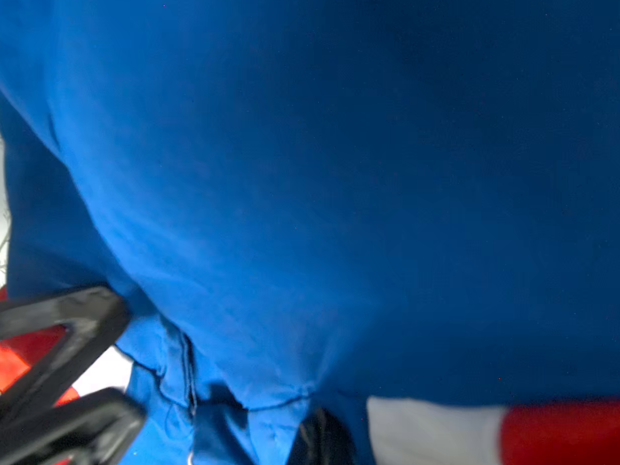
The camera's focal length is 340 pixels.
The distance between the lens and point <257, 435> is 10.2 cm.
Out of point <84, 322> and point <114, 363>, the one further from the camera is point <114, 363>.
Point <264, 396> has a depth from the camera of 9.8 cm.
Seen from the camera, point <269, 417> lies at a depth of 9.8 cm.
